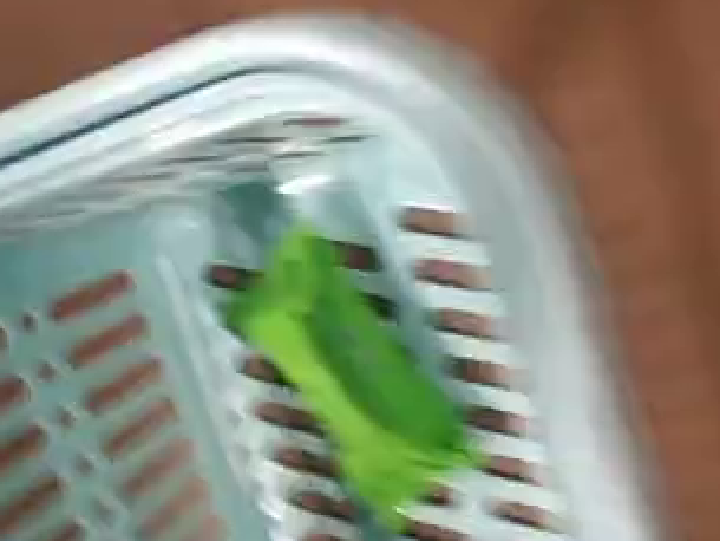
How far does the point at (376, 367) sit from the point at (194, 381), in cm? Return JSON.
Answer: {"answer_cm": 8.7}
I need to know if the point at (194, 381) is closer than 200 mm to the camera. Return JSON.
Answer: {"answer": false}
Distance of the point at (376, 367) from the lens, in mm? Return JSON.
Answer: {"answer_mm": 348}
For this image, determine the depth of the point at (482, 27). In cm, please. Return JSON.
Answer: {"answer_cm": 33.2}
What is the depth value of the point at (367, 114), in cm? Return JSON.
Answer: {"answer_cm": 16.6}
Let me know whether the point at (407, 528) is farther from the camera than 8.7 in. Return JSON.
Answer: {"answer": true}
